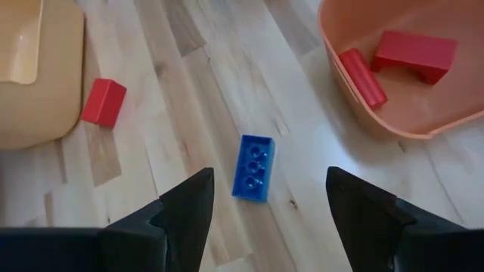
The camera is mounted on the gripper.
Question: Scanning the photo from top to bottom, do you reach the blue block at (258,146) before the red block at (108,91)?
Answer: no

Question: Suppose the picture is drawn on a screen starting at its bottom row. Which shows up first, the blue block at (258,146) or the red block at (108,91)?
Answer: the blue block

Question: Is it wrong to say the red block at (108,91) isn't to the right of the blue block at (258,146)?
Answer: no

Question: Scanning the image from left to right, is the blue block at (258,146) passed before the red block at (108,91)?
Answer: no

